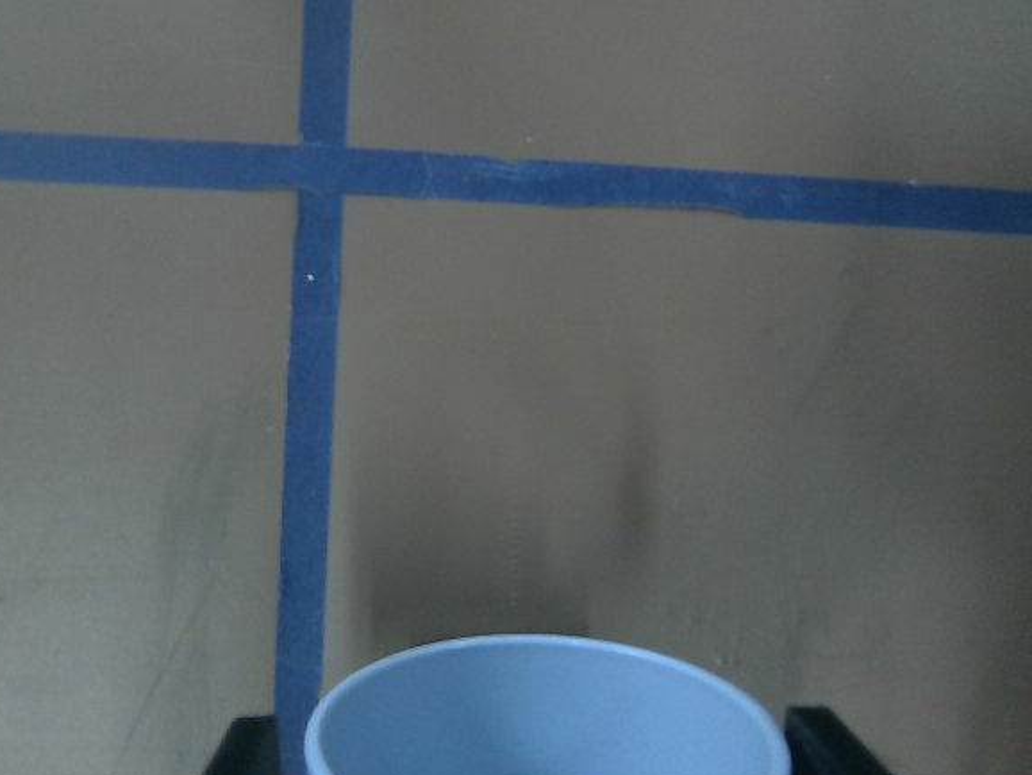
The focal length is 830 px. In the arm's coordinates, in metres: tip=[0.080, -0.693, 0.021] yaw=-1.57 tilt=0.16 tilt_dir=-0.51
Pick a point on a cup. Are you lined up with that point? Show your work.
Cup: at (499, 745)
Going straight down, the gripper lands at: (518, 712)
Error right in the picture ~ -0.004 m
Error up in the picture ~ -0.007 m
Picture right, in the arm's axes = (cos(yaw), sin(yaw)) = (cos(-1.57), sin(-1.57)) = (0.001, -1.000)
Picture up, in the arm's axes = (-sin(yaw), cos(yaw)) = (1.000, 0.001)
Move = error right * picture right + error up * picture up = -0.004 * (0.001, -1.000) + (-0.007) * (1.000, 0.001) = (-0.007, 0.004) m
Target = tip + move = (0.080, -0.693) + (-0.007, 0.004) = (0.073, -0.689) m
Length of the move = sqrt((-0.007)**2 + 0.004**2) = 0.008 m
Lined up (within 0.02 m)? 0.008 < 0.02, so yes
